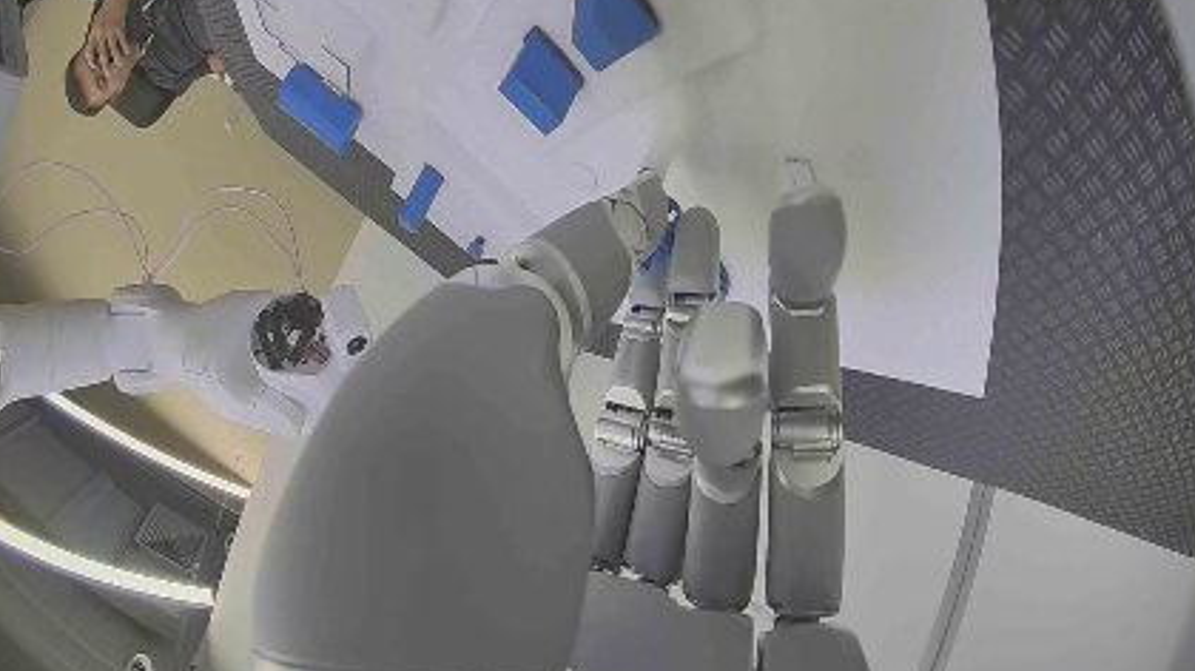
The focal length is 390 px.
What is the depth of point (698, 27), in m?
0.08
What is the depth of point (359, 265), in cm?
140.2
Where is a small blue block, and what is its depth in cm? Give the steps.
Pixel: (542, 81)
Opposite edges: (518, 57), (568, 107)
Apparent span = sqrt((568 - 518)^2 + (107 - 57)^2) = 71 px
True span: about 2.0 cm
Distance from the camera = focal length * true span / apparent span = 390 * 2.0 / 71 = 11.0 cm
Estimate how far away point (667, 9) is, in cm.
8.1
